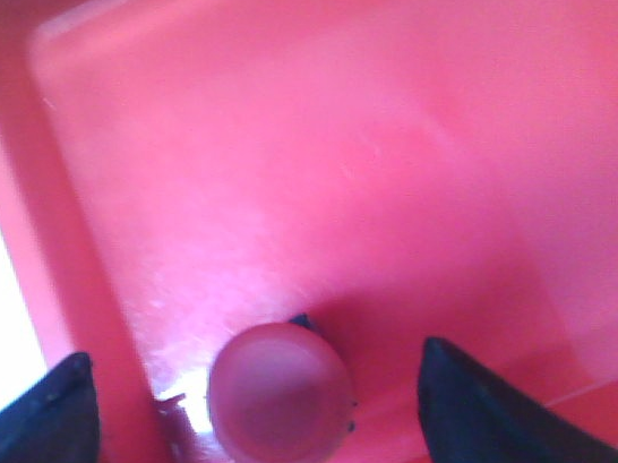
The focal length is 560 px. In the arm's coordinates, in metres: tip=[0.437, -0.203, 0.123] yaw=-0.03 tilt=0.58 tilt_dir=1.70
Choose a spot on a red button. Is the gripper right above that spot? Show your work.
Red button: at (280, 399)
Where the gripper would land: (276, 384)
Error right in the image ≈ 0.001 m
Error up in the image ≈ -0.004 m
Image right, in the arm's axes = (cos(yaw), sin(yaw)) = (cos(-0.03), sin(-0.03)) = (1.000, -0.030)
Image up, in the arm's axes = (-sin(yaw), cos(yaw)) = (0.030, 1.000)
Move = error right * image right + error up * image up = 0.001 * (1.000, -0.030) + (-0.004) * (0.030, 1.000) = (0.001, -0.004) m
New position = tip + move = (0.437, -0.203) + (0.001, -0.004) = (0.438, -0.207) m
Distance to move = sqrt(0.001^2 + (-0.004)^2) = 0.004 m
Lined up (within 0.02 m)? 0.004 < 0.02, so yes
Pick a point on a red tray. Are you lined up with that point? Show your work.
Red tray: at (369, 148)
Where the gripper would land: (276, 384)
Error right in the image ≈ 0.033 m
Error up in the image ≈ 0.087 m
Image right, in the arm's axes = (cos(yaw), sin(yaw)) = (cos(-0.03), sin(-0.03)) = (1.000, -0.030)
Image up, in the arm's axes = (-sin(yaw), cos(yaw)) = (0.030, 1.000)
Move = error right * image right + error up * image up = 0.033 * (1.000, -0.030) + 0.087 * (0.030, 1.000) = (0.036, 0.086) m
New position = tip + move = (0.437, -0.203) + (0.036, 0.086) = (0.473, -0.117) m
Distance to move = sqrt(0.036^2 + 0.086^2) = 0.093 m
Lined up (within 0.02 m)? 0.093 >= 0.02, so no
